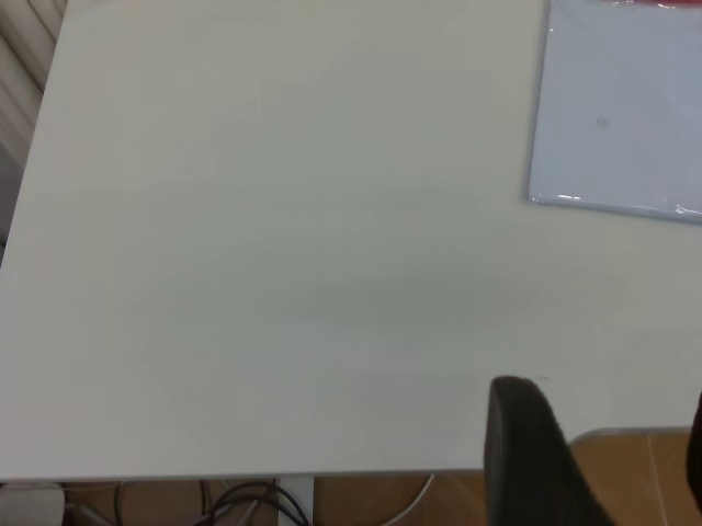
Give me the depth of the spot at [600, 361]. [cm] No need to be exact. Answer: 48 centimeters.
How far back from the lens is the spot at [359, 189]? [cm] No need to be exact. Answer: It's about 55 centimeters away.
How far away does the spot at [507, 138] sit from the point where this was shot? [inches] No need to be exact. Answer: About 22 inches from the camera.
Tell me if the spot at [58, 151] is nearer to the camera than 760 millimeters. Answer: Yep.
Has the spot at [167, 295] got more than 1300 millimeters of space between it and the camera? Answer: Nope.
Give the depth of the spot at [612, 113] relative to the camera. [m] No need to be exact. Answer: Approximately 0.56 meters.
